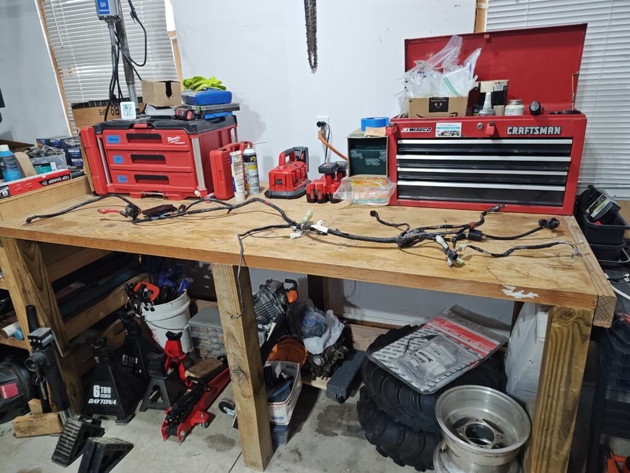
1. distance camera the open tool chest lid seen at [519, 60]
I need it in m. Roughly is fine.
1.88 m from the camera.
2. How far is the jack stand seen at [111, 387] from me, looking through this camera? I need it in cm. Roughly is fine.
Around 221 cm.
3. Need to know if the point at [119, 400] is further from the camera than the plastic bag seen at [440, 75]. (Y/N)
Y
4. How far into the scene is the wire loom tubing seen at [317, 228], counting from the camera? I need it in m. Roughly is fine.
It's about 1.67 m away.
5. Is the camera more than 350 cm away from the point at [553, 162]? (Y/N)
N
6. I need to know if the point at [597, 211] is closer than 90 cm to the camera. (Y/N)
N
